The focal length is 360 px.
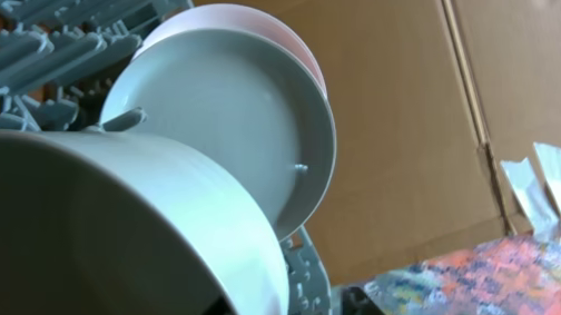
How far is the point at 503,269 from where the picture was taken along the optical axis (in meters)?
0.783

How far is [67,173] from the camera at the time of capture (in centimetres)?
12.5

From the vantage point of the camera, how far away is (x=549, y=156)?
0.689m

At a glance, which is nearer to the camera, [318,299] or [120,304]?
[120,304]

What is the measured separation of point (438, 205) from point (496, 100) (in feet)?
0.766

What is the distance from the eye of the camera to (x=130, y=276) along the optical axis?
5.52 inches

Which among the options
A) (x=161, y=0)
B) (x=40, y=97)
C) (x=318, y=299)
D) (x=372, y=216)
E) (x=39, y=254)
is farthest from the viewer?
(x=372, y=216)

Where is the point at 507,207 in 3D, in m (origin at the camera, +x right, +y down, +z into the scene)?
(0.473, 0.104, 0.725)

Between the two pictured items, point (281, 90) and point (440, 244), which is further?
point (440, 244)

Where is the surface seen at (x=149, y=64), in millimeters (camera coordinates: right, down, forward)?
(-95, -68, 271)

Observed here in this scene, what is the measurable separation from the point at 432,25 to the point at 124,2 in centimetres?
51.7

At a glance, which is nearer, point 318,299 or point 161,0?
point 161,0

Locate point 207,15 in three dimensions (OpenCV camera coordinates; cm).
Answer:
(-6.1, -12.0, 31.2)

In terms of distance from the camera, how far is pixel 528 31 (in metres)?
0.634

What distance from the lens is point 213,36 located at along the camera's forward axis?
275 millimetres

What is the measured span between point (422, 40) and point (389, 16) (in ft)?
0.249

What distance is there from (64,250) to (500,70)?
740 millimetres

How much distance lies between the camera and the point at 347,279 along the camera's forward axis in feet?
2.647

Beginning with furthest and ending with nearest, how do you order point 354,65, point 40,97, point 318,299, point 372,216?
point 372,216 → point 354,65 → point 318,299 → point 40,97

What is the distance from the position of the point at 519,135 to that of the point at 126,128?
0.714 meters

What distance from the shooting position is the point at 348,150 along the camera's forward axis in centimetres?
72.2

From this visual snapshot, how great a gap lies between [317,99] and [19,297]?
231mm

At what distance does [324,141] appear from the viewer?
307 mm
